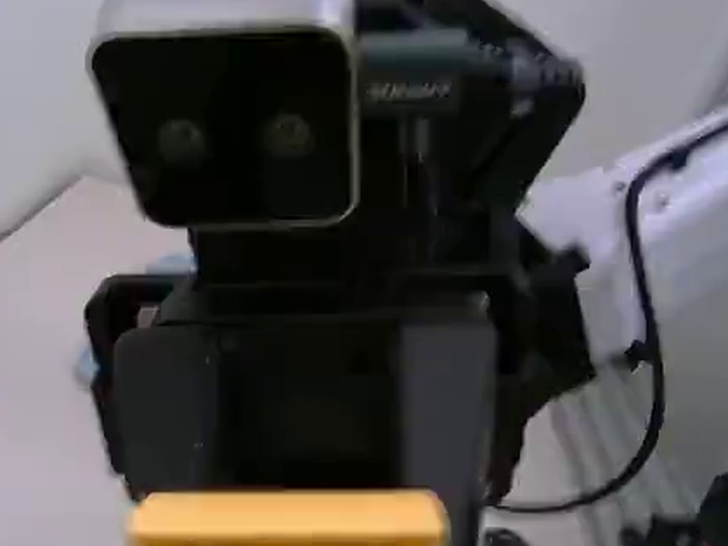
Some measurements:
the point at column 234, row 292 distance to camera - 15 centimeters.
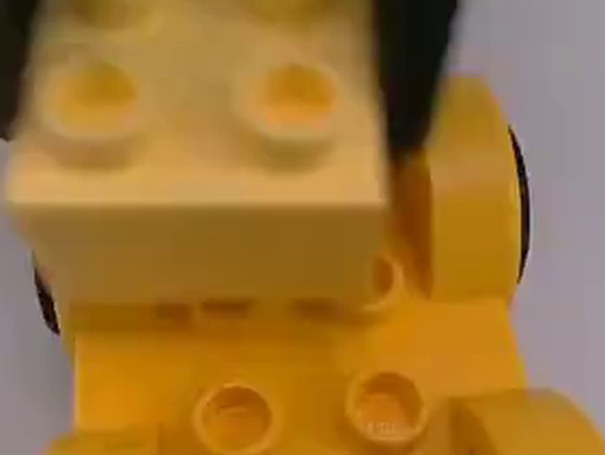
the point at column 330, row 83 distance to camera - 8 centimeters.
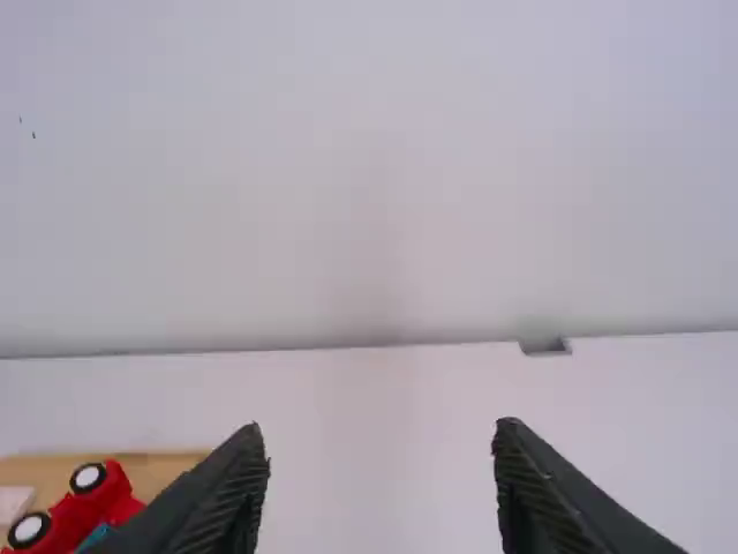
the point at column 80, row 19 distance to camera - 40 centimeters.
